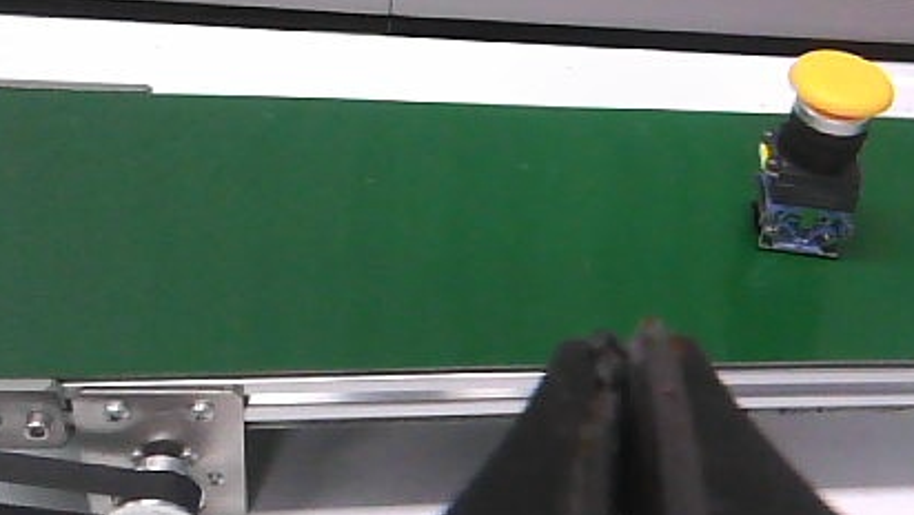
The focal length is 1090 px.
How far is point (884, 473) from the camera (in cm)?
43.4
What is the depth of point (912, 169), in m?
0.47
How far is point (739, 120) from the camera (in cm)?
48.8
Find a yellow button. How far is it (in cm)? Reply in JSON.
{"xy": [841, 85], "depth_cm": 39.7}
